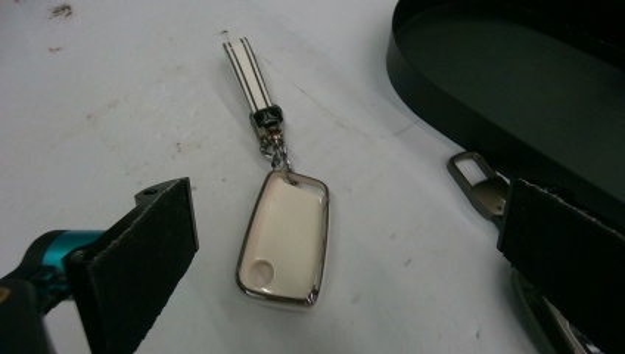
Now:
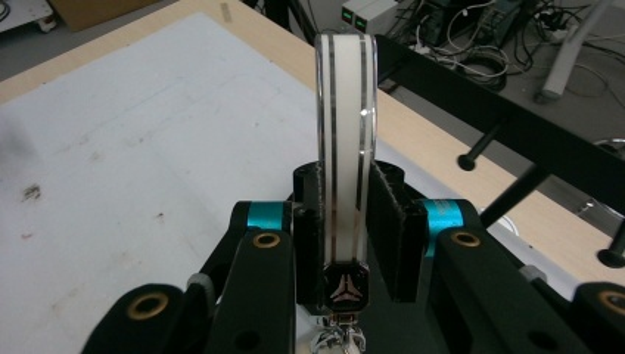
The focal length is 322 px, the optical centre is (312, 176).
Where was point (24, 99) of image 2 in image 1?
out of view
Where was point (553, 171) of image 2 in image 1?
moved
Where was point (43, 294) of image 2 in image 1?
[75, 104]
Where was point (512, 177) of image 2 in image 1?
out of view
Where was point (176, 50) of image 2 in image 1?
out of view
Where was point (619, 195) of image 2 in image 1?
moved
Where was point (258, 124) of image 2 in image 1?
out of view
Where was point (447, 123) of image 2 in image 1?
hidden
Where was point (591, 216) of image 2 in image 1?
out of view
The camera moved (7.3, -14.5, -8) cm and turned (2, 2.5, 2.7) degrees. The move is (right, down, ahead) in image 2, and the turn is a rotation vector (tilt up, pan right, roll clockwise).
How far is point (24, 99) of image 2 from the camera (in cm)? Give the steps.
In image 1: out of view, so can't triangulate
Depth by eye ≈ 44.1 cm
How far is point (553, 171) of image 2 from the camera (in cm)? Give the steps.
In image 1: it moved, so can't triangulate
Depth by eye ≈ 16.2 cm
